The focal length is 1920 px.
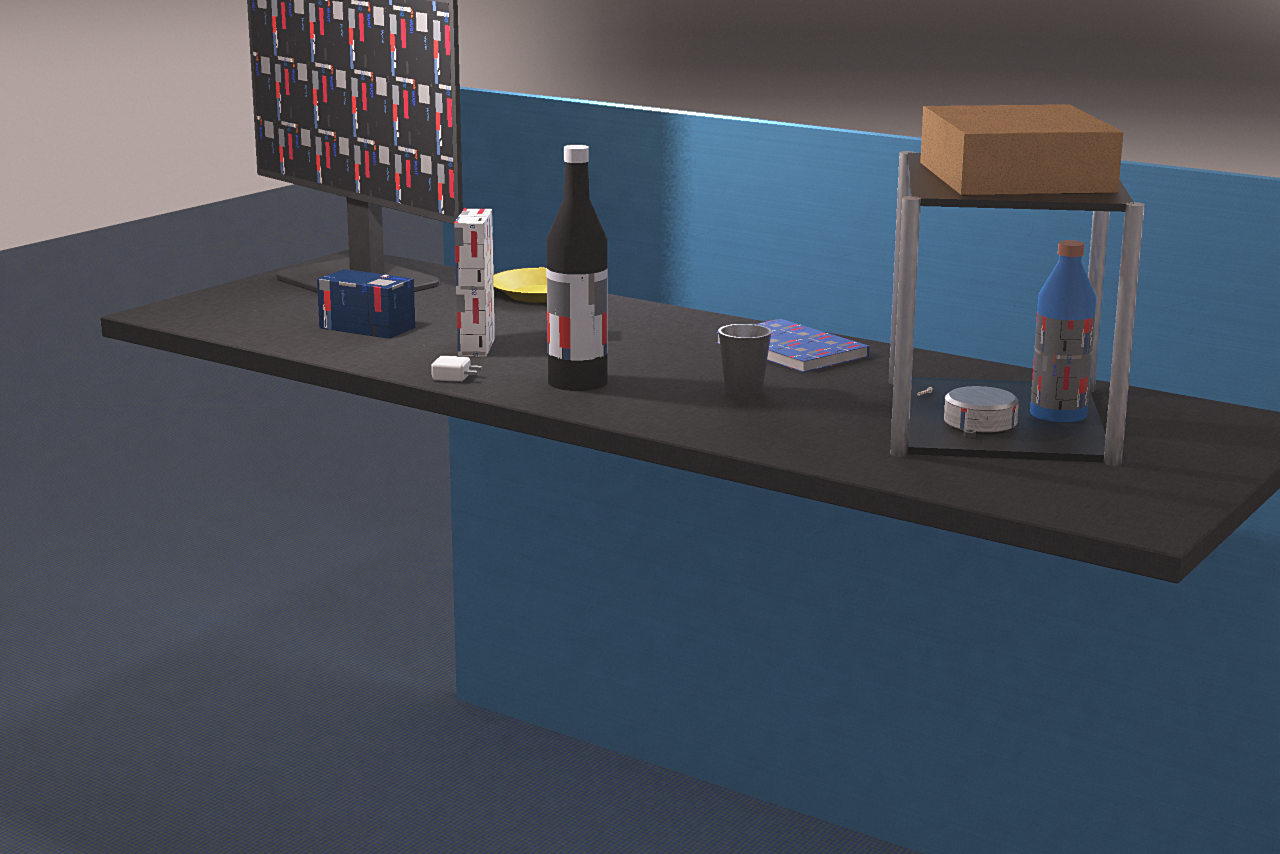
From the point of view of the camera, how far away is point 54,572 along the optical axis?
421.7 cm

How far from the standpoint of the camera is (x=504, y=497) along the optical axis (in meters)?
3.436

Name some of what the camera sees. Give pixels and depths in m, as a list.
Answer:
- cup (744, 358): 2.366 m
- box (474, 282): 2.522 m

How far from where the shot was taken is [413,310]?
2.678 metres

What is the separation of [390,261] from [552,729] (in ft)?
3.166

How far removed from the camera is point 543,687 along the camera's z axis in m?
3.504

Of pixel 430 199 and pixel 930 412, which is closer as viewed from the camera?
pixel 930 412

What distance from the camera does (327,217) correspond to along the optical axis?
770.6 cm

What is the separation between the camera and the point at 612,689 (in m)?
3.409

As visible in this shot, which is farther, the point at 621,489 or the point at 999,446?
the point at 621,489

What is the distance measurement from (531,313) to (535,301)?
5.9 cm

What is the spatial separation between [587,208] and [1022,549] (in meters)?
0.932

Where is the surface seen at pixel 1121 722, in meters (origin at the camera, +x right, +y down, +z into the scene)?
(0.715, 0.439, 2.853)

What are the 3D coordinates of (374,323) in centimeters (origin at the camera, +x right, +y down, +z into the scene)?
(-36.5, -14.2, 263.9)

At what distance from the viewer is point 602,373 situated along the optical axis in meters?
2.422

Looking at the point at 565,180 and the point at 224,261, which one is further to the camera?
the point at 224,261

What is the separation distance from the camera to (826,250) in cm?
292.8

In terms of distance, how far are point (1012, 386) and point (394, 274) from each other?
3.329 ft
